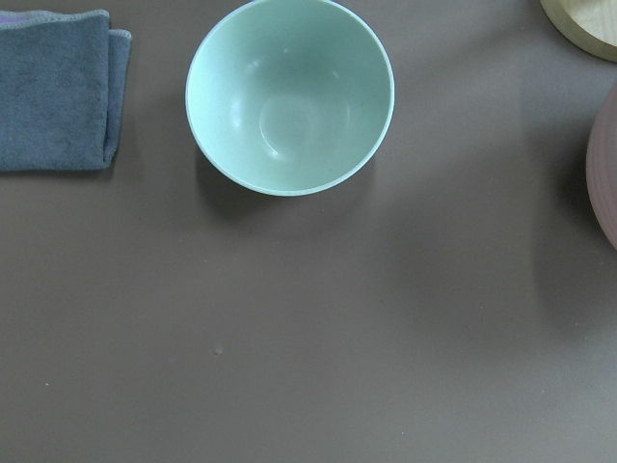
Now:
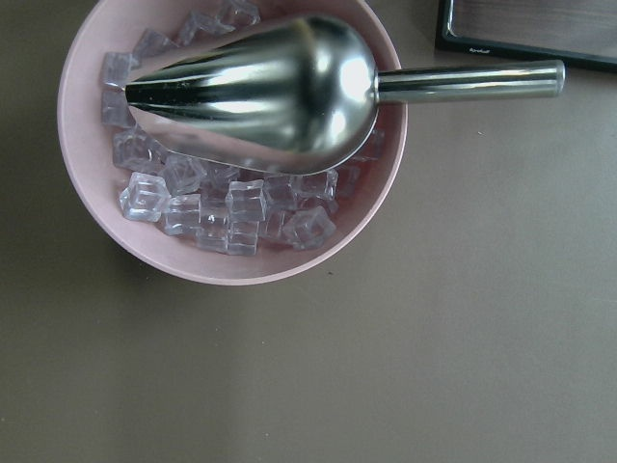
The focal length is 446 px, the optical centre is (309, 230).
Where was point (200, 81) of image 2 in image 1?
out of view
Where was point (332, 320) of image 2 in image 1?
out of view
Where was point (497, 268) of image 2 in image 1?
out of view
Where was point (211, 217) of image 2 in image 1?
out of view
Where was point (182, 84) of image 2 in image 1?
out of view
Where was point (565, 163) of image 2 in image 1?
out of view
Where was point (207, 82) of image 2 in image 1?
out of view
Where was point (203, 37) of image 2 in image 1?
out of view
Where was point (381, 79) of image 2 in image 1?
out of view
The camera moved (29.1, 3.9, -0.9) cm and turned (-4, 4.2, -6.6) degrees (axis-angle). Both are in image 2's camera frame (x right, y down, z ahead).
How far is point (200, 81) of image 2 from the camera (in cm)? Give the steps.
Same point in image 1: out of view, so can't triangulate
Depth ≈ 25.4 cm
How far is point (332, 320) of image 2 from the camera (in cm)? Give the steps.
Same point in image 1: out of view, so can't triangulate
Depth ≈ 35.0 cm
